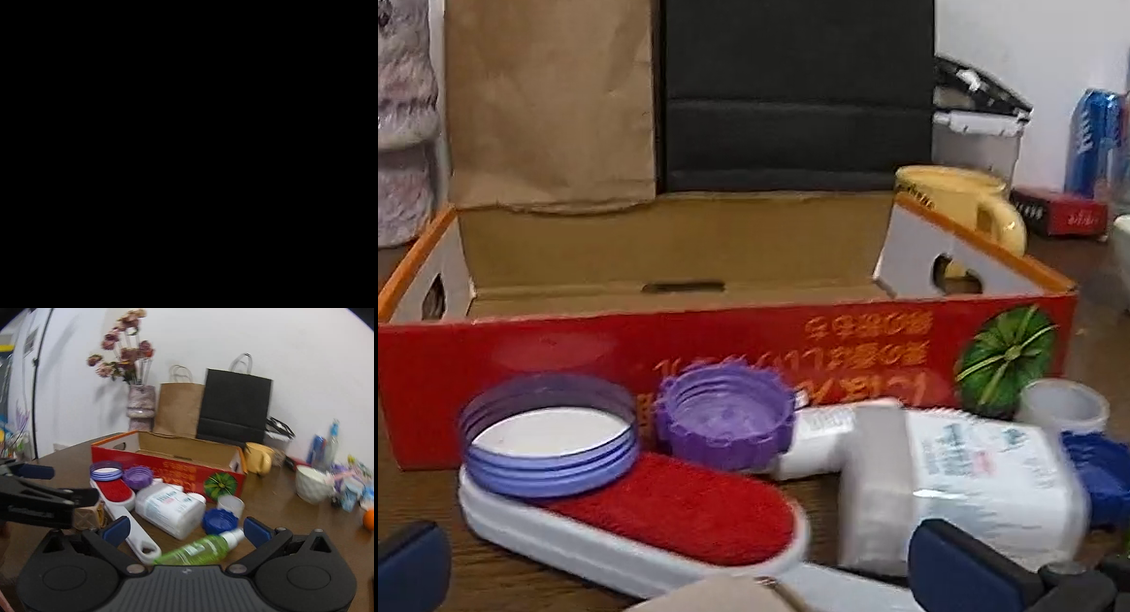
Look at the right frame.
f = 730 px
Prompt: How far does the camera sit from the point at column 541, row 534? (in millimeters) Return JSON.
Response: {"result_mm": 228}

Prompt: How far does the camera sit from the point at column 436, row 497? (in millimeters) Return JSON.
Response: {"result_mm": 273}

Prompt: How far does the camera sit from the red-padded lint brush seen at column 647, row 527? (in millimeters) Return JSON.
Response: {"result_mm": 223}

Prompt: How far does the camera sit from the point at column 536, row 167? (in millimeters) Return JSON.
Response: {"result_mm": 662}

